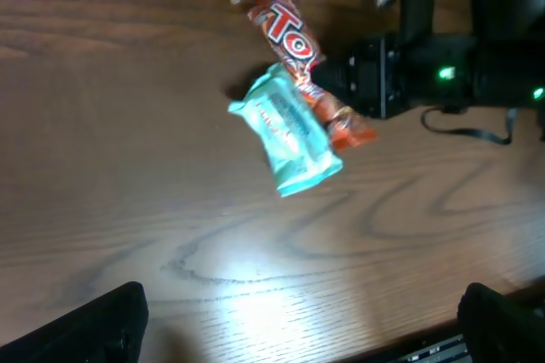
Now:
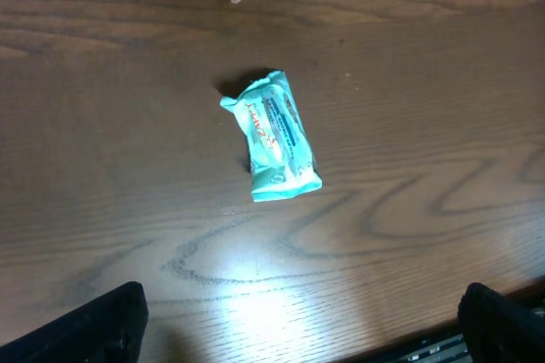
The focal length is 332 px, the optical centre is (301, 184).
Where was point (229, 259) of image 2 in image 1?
[229, 259]
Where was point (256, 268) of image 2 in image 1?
[256, 268]
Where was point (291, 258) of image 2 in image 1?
[292, 258]
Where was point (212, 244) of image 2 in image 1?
[212, 244]
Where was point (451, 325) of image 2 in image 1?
[451, 326]
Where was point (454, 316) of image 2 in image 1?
[454, 316]
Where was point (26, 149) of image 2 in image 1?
[27, 149]
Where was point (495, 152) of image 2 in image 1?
[495, 152]
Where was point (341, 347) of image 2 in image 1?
[341, 347]
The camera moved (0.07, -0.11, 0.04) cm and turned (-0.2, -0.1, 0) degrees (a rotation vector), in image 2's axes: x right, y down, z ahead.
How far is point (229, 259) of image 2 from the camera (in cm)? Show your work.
Match in image 1: (229, 259)
Lens distortion: small
Without the rotation = (229, 259) rotated by (0.2, 0.1, 0) degrees = (230, 258)
Shift in x = 230 - 229 = 1 px, too small to triangulate
Depth by eye ~ 34.9 cm
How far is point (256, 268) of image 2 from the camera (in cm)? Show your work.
Match in image 1: (256, 268)
Lens distortion: small
Without the rotation = (256, 268) rotated by (0.2, 0.1, 0) degrees = (257, 267)
Shift in x = 257 - 256 = 1 px, too small to triangulate
Depth by eye ~ 35.8 cm
